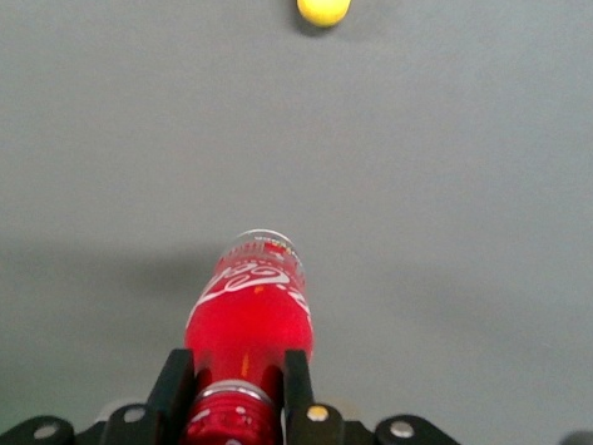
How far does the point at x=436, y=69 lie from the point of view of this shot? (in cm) 43.0 cm or so.
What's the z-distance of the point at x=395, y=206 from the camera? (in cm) Roughly 45.9 cm.
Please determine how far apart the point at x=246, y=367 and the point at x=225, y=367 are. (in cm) Roughly 0.6 cm in a straight line.
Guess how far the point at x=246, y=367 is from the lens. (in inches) Depth: 5.4 in.
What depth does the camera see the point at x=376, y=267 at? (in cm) Maybe 47.2 cm.
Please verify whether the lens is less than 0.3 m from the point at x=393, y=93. Nope
